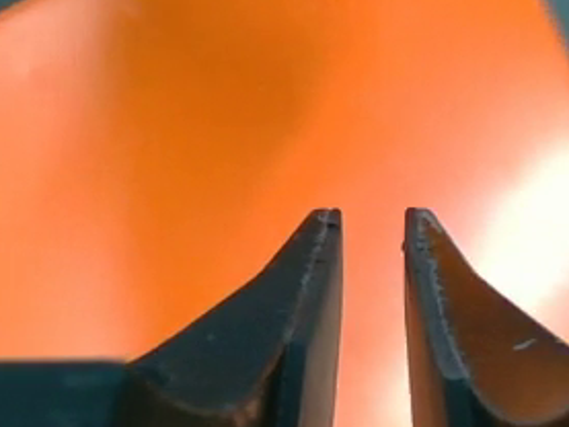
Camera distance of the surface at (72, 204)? About 7.0 inches
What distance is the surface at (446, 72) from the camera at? About 6.7 inches
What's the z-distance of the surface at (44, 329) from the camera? About 7.3 inches
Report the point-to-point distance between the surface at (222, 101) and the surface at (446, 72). About 1.9 inches
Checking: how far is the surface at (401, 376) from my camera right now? About 7.6 inches
